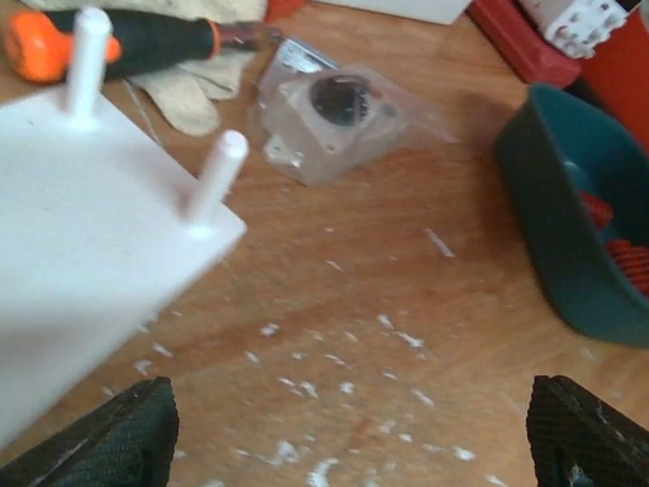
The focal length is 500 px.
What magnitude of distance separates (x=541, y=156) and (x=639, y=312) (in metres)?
0.140

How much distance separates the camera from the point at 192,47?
30.1 centimetres

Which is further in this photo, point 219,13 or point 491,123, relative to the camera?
point 491,123

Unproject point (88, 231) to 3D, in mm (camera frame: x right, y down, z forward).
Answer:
(-103, -5, 220)

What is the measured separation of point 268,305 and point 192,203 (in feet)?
0.213

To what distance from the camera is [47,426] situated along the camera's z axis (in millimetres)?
188

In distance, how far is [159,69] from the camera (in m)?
0.291

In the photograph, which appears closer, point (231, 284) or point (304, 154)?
point (231, 284)

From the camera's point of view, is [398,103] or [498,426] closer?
[498,426]

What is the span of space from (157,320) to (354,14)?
385 millimetres

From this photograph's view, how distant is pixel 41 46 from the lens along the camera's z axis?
234mm

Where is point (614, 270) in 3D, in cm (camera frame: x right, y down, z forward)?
(19.1, 1.8, 31.6)

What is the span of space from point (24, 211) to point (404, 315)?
20.3 cm

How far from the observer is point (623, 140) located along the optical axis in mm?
484

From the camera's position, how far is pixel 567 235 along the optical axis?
13.94 inches

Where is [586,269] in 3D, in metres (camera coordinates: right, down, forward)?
(0.182, 0.018, 0.335)

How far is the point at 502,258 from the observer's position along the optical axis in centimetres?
37.8

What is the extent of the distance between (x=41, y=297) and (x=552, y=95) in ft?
1.463

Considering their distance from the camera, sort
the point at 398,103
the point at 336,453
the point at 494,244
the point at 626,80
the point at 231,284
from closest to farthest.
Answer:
the point at 336,453 < the point at 231,284 < the point at 398,103 < the point at 494,244 < the point at 626,80

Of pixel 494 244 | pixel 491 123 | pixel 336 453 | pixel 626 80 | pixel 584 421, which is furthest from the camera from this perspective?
pixel 626 80

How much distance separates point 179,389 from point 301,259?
101mm

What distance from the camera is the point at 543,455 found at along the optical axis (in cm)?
8.7

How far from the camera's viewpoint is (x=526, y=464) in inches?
10.98
